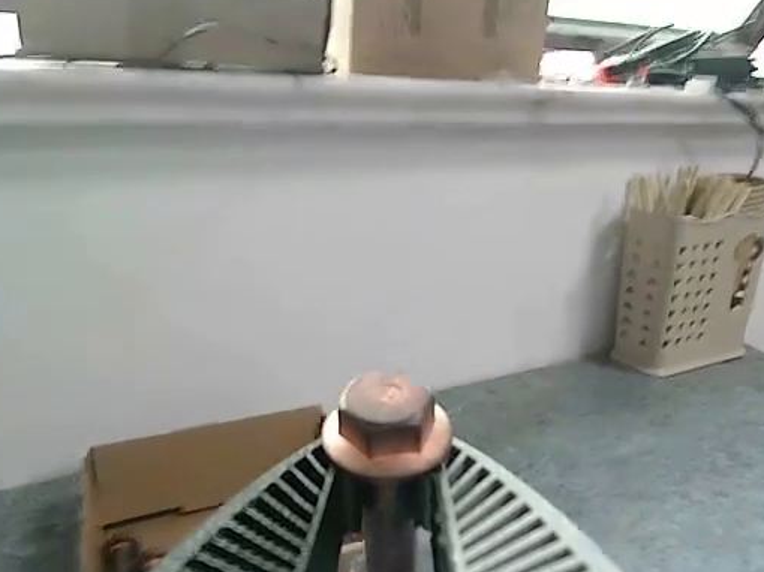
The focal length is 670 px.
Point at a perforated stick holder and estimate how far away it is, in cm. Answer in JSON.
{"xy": [688, 270], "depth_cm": 65.9}
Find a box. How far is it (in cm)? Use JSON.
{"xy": [399, 27], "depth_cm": 52.2}
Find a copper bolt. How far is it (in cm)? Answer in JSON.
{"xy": [385, 434], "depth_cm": 11.1}
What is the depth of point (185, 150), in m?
0.46
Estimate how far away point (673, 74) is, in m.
0.68
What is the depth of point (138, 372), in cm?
49.2
